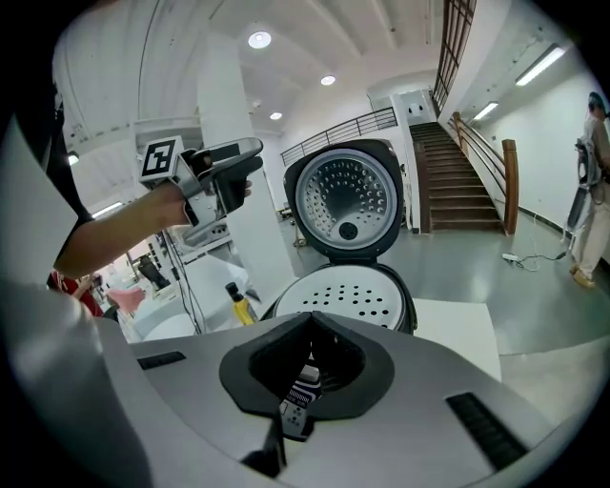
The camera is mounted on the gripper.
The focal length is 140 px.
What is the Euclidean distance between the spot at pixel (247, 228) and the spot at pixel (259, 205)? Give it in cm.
15.6 cm.

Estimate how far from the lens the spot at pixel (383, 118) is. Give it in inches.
163.0 in.

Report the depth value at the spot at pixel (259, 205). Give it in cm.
82.1 cm.

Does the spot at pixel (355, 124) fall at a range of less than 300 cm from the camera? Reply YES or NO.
NO.

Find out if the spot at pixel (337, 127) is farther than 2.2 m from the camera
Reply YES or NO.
YES.

